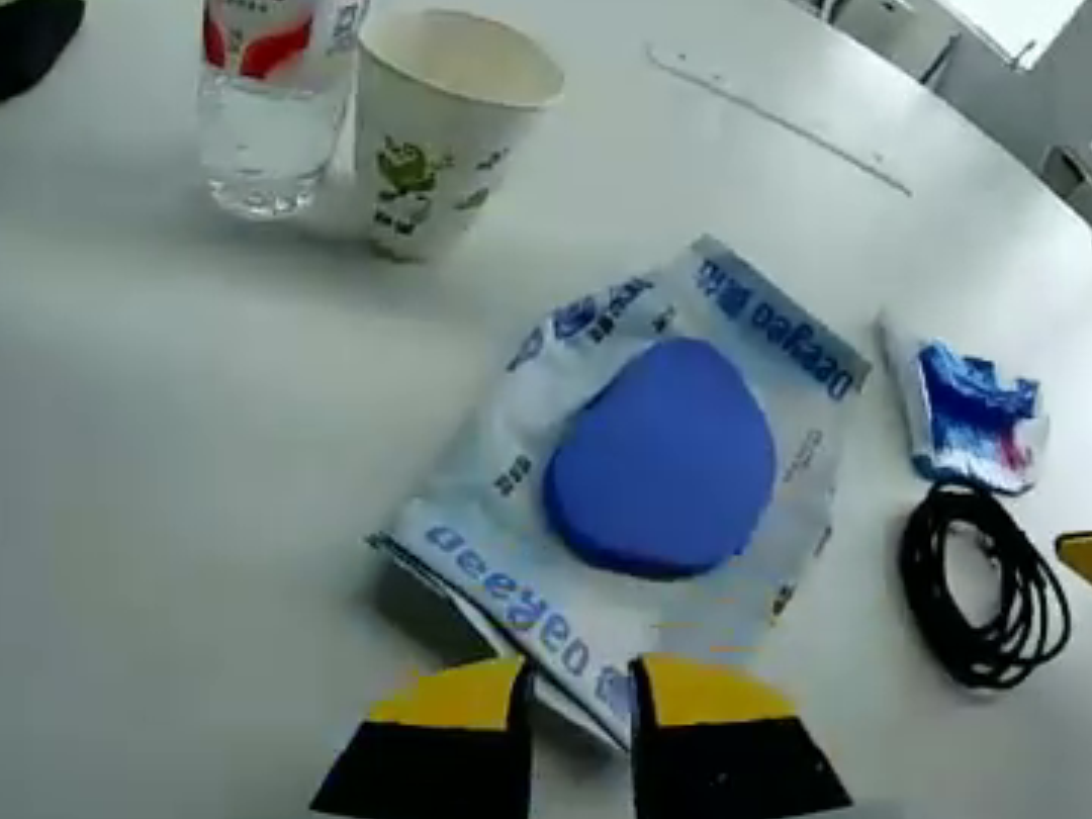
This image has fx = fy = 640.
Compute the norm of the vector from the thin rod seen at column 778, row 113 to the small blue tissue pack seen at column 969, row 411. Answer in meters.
0.312 meters
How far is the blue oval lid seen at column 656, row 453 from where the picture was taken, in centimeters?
22.0 centimeters
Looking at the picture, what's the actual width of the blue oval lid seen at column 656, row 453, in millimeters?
74 millimeters
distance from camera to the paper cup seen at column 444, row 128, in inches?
7.3 inches
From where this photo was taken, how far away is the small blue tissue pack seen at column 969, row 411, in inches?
12.9 inches
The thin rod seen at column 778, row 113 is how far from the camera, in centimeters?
50.6 centimeters
